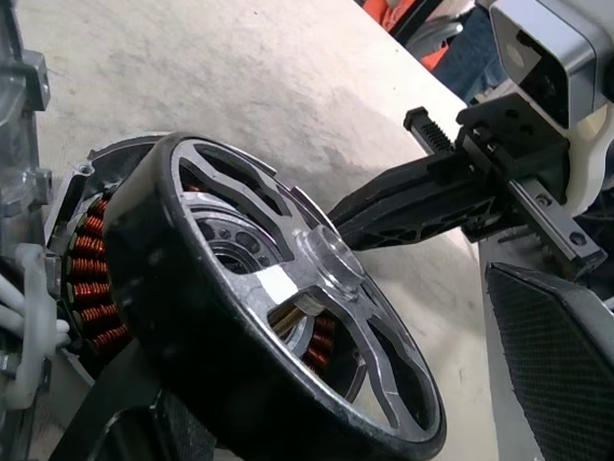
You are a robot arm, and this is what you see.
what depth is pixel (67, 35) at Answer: About 179 millimeters.
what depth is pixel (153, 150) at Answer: About 82 millimeters.
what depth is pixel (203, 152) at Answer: About 101 millimeters.
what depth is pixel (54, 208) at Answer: About 112 millimeters.
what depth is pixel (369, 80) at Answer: About 394 millimeters.
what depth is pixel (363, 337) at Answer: About 98 millimeters.
